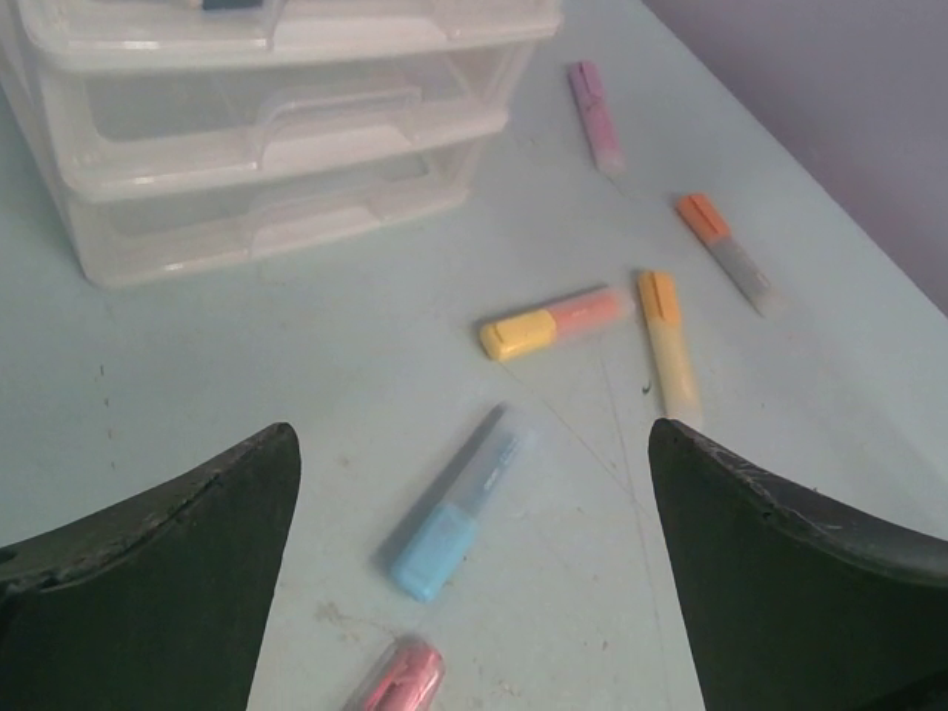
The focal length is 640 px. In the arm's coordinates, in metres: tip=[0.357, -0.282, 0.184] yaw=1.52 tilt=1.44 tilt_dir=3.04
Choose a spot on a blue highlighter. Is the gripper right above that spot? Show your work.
Blue highlighter: at (433, 556)
Going straight down, the gripper lands at: (336, 585)
Gap right in the image ≈ 0.040 m
Gap up in the image ≈ 0.013 m
Image right, in the arm's axes = (cos(yaw), sin(yaw)) = (cos(1.52), sin(1.52)) = (0.051, 0.999)
Image up, in the arm's axes = (-sin(yaw), cos(yaw)) = (-0.999, 0.051)
Move = gap right × image right + gap up × image up = 0.040 × (0.051, 0.999) + 0.013 × (-0.999, 0.051) = (-0.011, 0.041) m
Target = tip + move = (0.357, -0.282) + (-0.011, 0.041) = (0.346, -0.241) m
Length of the move = √((-0.011)² + 0.041²) = 0.042 m
Lined up (within 0.02 m)? 0.042 ≥ 0.02, so no
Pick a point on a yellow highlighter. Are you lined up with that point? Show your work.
Yellow highlighter: at (676, 378)
Going straight down, the gripper lands at: (336, 585)
Gap right in the image ≈ 0.201 m
Gap up in the image ≈ 0.140 m
Image right, in the arm's axes = (cos(yaw), sin(yaw)) = (cos(1.52), sin(1.52)) = (0.051, 0.999)
Image up, in the arm's axes = (-sin(yaw), cos(yaw)) = (-0.999, 0.051)
Move = gap right × image right + gap up × image up = 0.201 × (0.051, 0.999) + 0.140 × (-0.999, 0.051) = (-0.130, 0.208) m
Target = tip + move = (0.357, -0.282) + (-0.130, 0.208) = (0.227, -0.074) m
Length of the move = √((-0.130)² + 0.208²) = 0.245 m
Lined up (within 0.02 m)? 0.245 ≥ 0.02, so no
